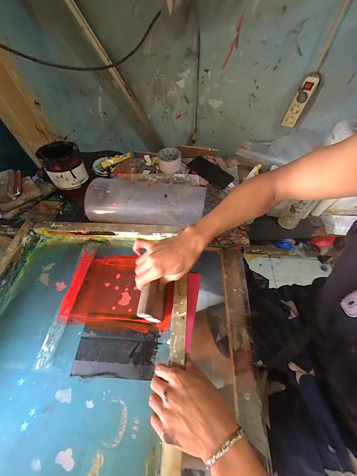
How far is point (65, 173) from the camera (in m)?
0.502
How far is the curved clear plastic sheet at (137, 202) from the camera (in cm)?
47.1
